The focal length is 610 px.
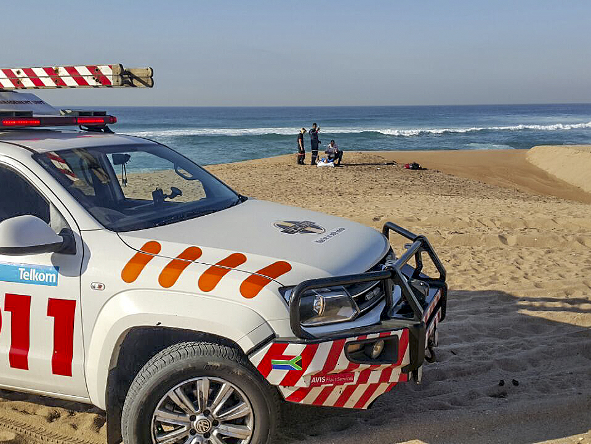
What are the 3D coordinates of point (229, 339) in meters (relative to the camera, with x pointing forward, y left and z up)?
(3.15, 0.34, -0.60)

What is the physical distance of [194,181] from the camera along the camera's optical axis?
4.63 meters

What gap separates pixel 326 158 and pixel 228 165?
13.1ft

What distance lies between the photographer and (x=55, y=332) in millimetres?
3398

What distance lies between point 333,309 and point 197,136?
46321 millimetres

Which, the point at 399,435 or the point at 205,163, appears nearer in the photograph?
the point at 399,435

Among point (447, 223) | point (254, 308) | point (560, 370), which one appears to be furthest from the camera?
point (447, 223)

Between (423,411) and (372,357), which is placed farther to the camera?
(423,411)

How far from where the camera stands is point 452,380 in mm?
4429

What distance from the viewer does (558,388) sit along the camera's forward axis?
4240 millimetres

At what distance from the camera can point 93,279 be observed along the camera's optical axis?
3277 mm

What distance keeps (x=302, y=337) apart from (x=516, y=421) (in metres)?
1.70

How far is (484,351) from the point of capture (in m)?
4.92

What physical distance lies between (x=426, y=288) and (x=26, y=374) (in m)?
2.45

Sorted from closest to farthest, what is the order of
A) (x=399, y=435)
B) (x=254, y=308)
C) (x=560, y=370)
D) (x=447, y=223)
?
(x=254, y=308), (x=399, y=435), (x=560, y=370), (x=447, y=223)

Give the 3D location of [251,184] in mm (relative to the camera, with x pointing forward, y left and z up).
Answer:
(17629, 1253, 1065)

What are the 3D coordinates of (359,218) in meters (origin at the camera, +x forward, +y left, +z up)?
(10.36, -1.09, 0.06)

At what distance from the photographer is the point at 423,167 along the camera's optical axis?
73.6ft

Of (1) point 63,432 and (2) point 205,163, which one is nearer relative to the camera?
(1) point 63,432

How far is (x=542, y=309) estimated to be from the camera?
5.88 meters

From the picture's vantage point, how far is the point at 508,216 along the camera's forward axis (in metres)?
10.4

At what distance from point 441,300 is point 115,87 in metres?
2.84

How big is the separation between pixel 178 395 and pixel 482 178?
1911cm
